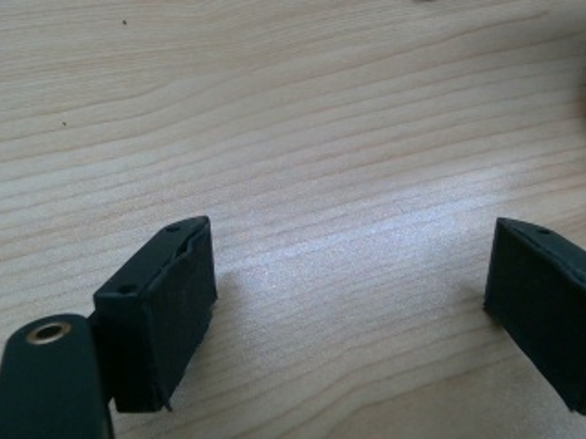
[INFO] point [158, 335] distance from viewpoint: 0.065 meters.
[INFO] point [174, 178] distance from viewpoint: 0.126 meters.
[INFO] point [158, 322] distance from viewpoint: 0.065 meters.
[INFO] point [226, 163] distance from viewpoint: 0.128 meters.
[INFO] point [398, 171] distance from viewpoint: 0.124 meters.
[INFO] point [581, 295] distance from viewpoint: 0.062 meters.
